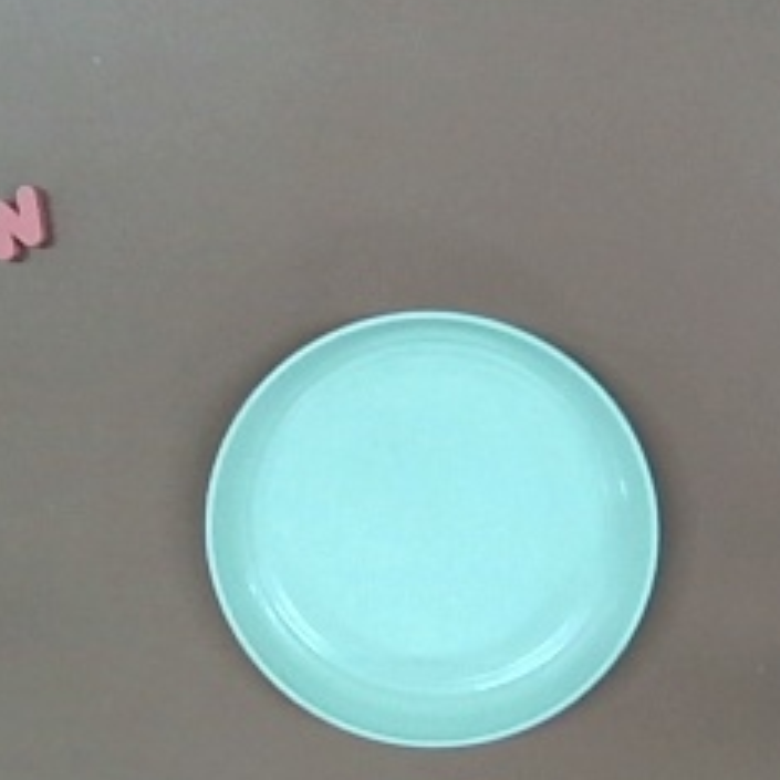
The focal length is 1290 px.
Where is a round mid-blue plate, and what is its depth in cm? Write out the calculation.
Location: (433, 499)
Edge pixels: (207, 529), (658, 529)
Size in the image = 658 - 207 = 451 px
True size ≈ 19.7 cm
Distance = focal length * true size / size in the image = 1290 * 19.7 / 451 = 56.3 cm
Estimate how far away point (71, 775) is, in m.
0.612
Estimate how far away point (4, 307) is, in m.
0.567
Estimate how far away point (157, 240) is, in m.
0.561
